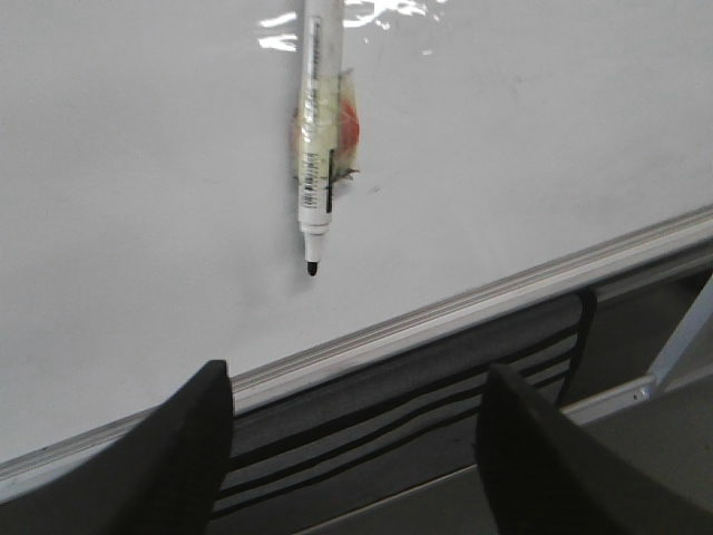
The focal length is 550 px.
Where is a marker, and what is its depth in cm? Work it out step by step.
Location: (318, 138)
Opposite edges: (298, 136), (336, 138)
Span in pixels = √((336 − 298)² + (138 − 136)²) = 38 px
Real span ≈ 1.6 cm
Distance = focal length × real span ÷ span in pixels = 550 × 1.6 ÷ 38 = 23.2 cm
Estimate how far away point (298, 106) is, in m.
0.236
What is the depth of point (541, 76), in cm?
25.4
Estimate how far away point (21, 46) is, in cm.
20.9
